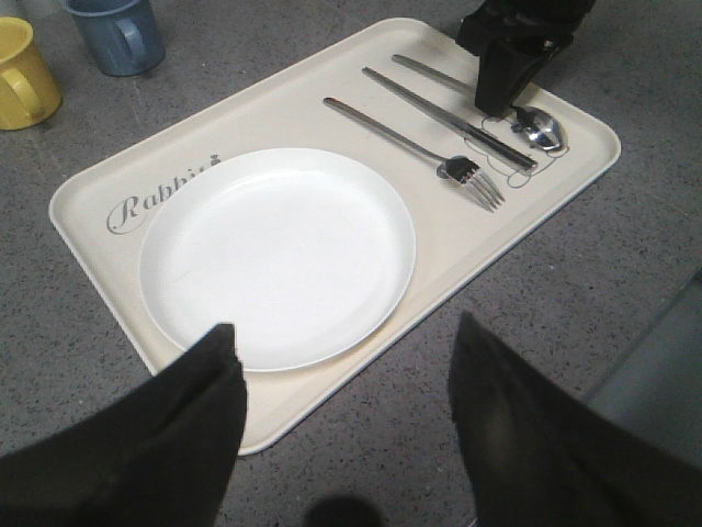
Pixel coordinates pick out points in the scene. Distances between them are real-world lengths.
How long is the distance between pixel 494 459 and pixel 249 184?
0.35 metres

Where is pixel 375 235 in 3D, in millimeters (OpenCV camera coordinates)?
(17, -3, 382)

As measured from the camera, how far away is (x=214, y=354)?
9.8cm

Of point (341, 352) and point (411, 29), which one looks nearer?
point (341, 352)

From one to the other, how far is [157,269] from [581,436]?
33.2cm

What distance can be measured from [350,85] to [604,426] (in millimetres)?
451

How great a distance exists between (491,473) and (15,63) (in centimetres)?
47.9

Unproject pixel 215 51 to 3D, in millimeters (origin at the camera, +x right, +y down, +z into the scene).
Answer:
(-136, -187, 539)

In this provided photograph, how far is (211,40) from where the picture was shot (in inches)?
21.68

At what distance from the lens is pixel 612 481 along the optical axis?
0.07 metres

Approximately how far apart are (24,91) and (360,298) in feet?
1.05

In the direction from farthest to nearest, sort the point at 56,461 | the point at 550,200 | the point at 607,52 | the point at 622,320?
the point at 607,52, the point at 550,200, the point at 622,320, the point at 56,461

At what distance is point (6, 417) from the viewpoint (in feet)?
1.04

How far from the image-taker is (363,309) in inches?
13.65

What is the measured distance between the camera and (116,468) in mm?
66

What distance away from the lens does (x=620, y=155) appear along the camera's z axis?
1.409 ft

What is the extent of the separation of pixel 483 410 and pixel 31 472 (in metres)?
0.07

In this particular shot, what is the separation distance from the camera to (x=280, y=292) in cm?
35.7

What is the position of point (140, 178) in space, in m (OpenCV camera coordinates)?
(-0.168, -0.048, 0.429)

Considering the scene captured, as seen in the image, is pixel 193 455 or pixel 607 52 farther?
pixel 607 52

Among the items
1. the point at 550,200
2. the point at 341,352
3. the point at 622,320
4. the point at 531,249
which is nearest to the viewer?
the point at 341,352

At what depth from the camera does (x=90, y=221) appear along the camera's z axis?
404 millimetres
